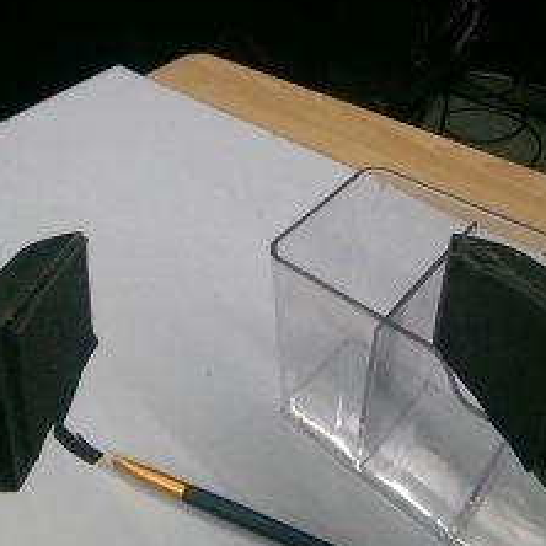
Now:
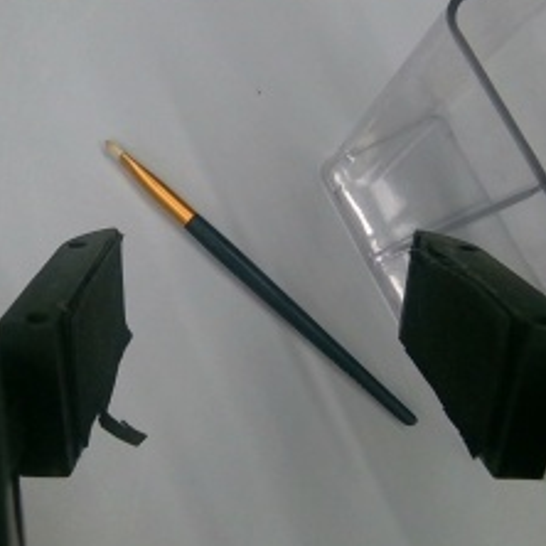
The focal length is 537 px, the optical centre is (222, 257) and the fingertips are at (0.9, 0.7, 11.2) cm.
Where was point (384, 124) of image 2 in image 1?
[307, 356]
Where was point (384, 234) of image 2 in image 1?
[358, 445]
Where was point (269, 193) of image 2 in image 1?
[244, 445]
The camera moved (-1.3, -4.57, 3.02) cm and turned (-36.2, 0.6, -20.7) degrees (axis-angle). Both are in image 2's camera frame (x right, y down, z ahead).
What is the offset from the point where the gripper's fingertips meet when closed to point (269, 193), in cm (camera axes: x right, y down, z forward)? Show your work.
In image 1: (244, 445)
Lens distortion: small
With the camera's turn undone = (244, 445) rotated by (36.2, -0.6, 20.7) degrees = (233, 96)
Disparity in y = 96 − 193 = -97 px
Pixels from centre = 96 − 257 = -161 px
Depth = (focal length × move down − pixels from centre × move ahead) ÷ disparity = (537 × (-4.57) − (-161) × 3.02) ÷ (-97) = (-2454.09 − (-486.22)) ÷ (-97) = -1967.87 ÷ (-97) = 20.3 cm
Right of the camera = (x − centre x) × depth ÷ focal length = (269 − 222) × 20.3 ÷ 537 = 1.8 cm
Down from the camera = (y − centre y) × depth ÷ focal length = (193 − 257) × 20.3 ÷ 537 = -2.4 cm
Offset = (right, down, depth) − fingertips = (1.8, -2.4, 20.3) − (0.9, 0.7, 11.2) = (0.9, -3.1, 9.1) cm
Between the fingers? no
